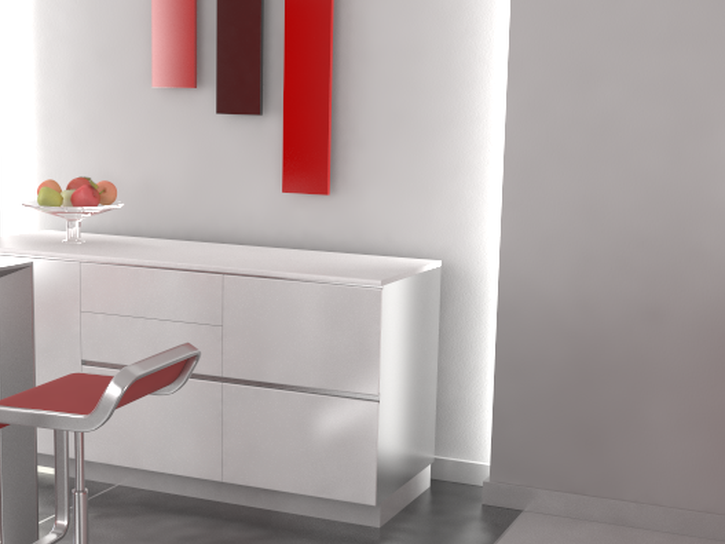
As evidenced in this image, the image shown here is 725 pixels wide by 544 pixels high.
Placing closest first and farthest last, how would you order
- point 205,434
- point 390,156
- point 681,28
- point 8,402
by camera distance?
1. point 8,402
2. point 681,28
3. point 205,434
4. point 390,156

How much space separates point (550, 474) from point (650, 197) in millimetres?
1064

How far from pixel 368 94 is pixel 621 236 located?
1165 millimetres

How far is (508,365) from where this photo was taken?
14.5 feet

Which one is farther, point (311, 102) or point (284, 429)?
point (311, 102)

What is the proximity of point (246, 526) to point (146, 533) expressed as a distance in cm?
34

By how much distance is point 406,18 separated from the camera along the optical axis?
4.65 meters

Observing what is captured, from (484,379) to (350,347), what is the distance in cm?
77

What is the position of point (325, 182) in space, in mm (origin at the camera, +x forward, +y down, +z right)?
(4794, -349, -145)

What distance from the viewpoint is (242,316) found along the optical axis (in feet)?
14.1

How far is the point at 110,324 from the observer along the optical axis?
14.8 ft

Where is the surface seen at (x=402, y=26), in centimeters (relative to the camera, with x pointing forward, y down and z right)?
(466, -93, 15)

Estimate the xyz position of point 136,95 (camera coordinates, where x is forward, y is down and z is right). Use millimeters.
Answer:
(5148, -735, -943)

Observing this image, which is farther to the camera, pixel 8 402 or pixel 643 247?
pixel 643 247

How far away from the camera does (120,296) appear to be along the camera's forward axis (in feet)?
14.7

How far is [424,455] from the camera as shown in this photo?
462 centimetres

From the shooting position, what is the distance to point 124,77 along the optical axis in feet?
16.9

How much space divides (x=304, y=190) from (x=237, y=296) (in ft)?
2.32

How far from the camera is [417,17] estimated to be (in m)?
4.63

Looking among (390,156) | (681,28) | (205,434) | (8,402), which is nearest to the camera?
(8,402)

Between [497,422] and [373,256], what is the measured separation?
79cm

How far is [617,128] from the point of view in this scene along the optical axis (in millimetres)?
4179

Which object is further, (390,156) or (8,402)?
(390,156)
